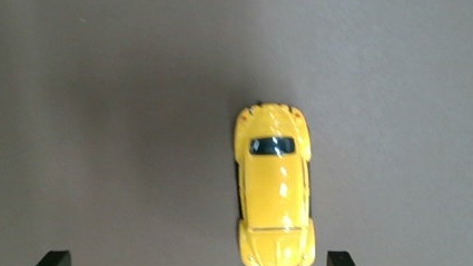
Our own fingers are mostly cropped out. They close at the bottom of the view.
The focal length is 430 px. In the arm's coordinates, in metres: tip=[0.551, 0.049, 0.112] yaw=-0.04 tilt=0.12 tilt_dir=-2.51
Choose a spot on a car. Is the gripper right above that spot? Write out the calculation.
Car: pixel (273, 185)
Spot straight below the gripper: (228, 161)
Error right in the image ≈ 0.029 m
Error up in the image ≈ -0.004 m
Image right, in the arm's axes = (cos(yaw), sin(yaw)) = (cos(-0.04), sin(-0.04)) = (0.999, -0.040)
Image up, in the arm's axes = (-sin(yaw), cos(yaw)) = (0.040, 0.999)
Move = error right × image right + error up × image up = 0.029 × (0.999, -0.040) + (-0.004) × (0.040, 0.999) = (0.029, -0.005) m
New position = tip + move = (0.551, 0.049) + (0.029, -0.005) = (0.580, 0.044) m
Distance to move = √(0.029² + (-0.005)²) = 0.029 m
Lined up (within 0.02 m)? 0.029 ≥ 0.02, so no
